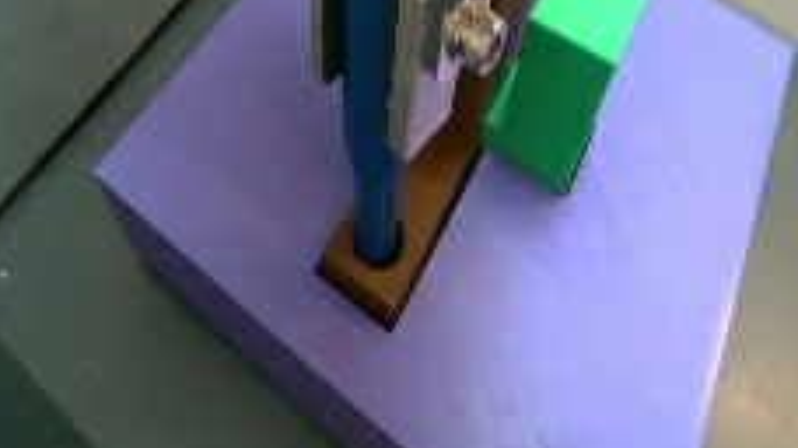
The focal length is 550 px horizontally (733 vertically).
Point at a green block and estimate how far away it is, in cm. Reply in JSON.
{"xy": [582, 22], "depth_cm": 17.7}
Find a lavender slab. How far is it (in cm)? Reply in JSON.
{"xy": [540, 397], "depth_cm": 18.1}
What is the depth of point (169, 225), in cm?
21.4
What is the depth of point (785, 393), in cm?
23.2
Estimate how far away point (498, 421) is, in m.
0.179
